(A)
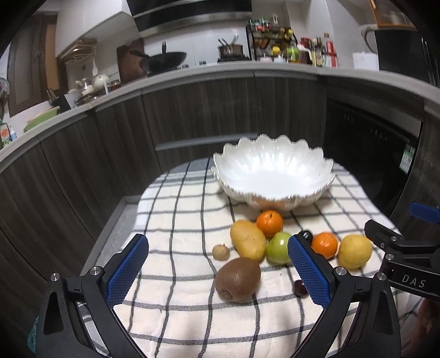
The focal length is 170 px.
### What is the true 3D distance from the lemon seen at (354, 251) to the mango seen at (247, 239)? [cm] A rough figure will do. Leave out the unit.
17

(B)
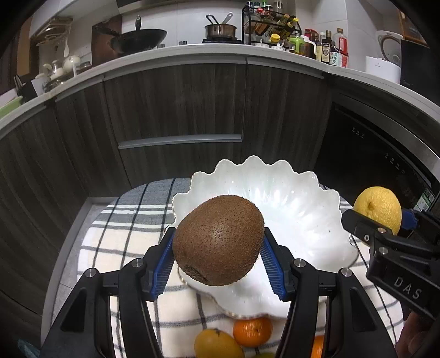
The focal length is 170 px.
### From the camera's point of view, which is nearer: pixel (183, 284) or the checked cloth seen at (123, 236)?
pixel (183, 284)

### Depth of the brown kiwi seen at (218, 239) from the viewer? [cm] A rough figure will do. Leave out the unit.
8

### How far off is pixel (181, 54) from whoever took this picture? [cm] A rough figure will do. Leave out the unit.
47

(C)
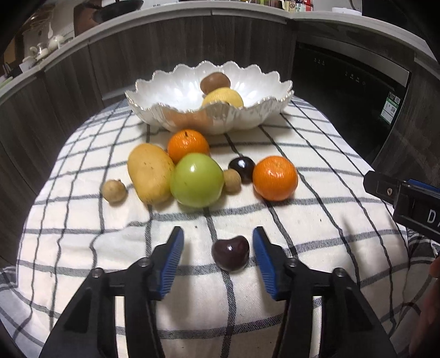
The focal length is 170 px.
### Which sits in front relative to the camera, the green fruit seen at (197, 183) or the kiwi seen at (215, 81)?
green fruit

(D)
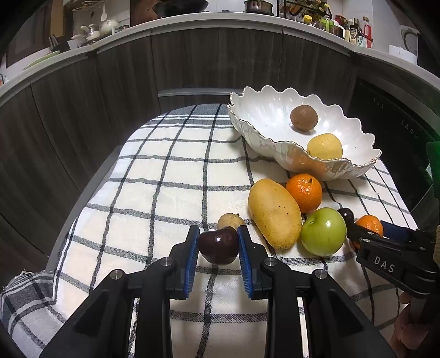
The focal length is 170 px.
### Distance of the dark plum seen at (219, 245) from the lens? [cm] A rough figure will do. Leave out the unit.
10

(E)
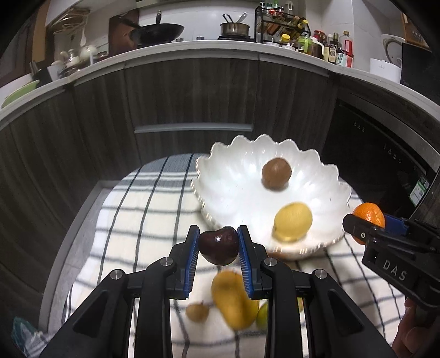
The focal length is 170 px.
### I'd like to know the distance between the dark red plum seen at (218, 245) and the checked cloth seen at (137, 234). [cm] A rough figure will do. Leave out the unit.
20

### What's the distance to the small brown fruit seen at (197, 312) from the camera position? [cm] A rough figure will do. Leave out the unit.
15

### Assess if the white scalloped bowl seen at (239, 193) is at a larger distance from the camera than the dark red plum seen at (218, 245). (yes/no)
Yes.

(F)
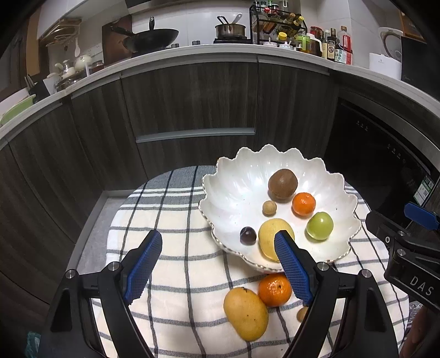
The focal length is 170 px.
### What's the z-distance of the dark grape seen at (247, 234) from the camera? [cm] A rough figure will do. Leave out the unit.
25

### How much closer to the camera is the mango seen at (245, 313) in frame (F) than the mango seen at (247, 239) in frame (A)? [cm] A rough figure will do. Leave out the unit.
9

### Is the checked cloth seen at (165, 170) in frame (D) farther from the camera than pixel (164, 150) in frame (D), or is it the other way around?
pixel (164, 150) in frame (D)

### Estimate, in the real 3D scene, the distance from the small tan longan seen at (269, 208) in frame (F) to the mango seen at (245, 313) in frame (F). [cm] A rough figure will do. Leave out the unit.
18

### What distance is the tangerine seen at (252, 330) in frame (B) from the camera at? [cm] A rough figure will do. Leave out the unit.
13

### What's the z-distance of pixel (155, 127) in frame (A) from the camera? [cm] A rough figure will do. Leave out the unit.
86

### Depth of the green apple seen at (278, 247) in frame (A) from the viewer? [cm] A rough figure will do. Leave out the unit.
21

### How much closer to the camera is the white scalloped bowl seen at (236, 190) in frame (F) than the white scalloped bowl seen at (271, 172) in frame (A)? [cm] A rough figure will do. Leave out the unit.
9

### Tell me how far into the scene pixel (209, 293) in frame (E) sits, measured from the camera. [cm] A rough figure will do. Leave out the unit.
19

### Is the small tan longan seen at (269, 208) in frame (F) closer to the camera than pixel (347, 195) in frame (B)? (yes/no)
Yes.

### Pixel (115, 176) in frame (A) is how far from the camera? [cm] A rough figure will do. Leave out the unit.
104

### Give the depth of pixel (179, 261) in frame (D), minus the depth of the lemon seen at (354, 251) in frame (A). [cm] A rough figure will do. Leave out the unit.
-10

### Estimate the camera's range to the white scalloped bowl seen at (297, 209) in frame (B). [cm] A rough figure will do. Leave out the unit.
30

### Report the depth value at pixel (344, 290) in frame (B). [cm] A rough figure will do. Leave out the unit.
5

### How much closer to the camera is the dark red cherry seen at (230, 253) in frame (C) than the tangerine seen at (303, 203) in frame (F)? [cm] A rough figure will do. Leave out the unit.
17

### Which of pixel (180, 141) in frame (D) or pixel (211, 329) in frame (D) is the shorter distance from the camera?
pixel (211, 329) in frame (D)

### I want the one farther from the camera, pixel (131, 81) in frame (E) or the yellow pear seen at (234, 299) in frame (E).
pixel (131, 81) in frame (E)

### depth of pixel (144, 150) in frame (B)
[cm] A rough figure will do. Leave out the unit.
73

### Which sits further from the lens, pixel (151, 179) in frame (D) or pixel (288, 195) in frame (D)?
pixel (151, 179) in frame (D)

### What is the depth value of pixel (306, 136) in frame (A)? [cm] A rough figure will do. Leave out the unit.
86

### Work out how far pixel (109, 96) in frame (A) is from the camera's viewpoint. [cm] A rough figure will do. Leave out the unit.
71

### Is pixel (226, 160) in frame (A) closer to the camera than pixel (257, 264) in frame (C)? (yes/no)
No.

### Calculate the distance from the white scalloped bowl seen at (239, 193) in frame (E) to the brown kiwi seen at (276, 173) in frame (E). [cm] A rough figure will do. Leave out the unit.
8

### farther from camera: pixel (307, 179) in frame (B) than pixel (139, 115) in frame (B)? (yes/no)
No.

